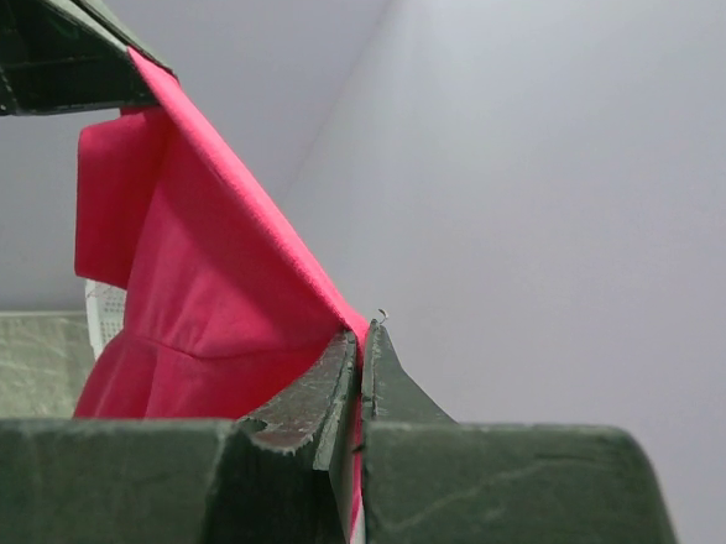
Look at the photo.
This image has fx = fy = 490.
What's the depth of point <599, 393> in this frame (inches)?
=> The camera is 23.8 in from point <599, 393>.
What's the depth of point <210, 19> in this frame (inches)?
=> The camera is 30.2 in from point <210, 19>.
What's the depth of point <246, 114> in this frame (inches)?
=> The camera is 35.8 in from point <246, 114>.
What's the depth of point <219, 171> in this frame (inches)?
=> The camera is 7.7 in from point <219, 171>.
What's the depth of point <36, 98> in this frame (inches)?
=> The camera is 10.3 in from point <36, 98>.
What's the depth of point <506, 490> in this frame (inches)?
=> The camera is 1.2 in from point <506, 490>.
